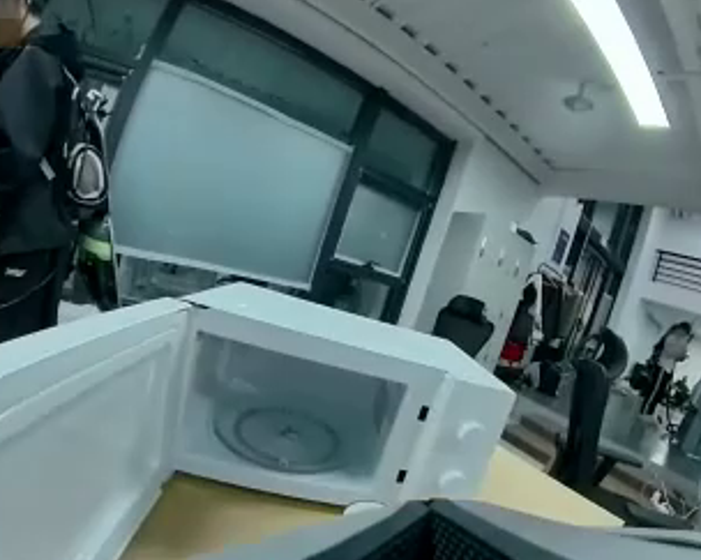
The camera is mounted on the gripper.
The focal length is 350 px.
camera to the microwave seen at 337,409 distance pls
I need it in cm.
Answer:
65.5 centimeters
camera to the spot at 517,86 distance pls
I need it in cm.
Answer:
244.1 centimeters
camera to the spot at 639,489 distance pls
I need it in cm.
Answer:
177.1 centimeters
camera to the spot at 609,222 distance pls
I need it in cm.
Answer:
437.4 centimeters
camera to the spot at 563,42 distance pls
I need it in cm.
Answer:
178.0 centimeters
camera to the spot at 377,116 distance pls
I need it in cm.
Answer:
288.3 centimeters
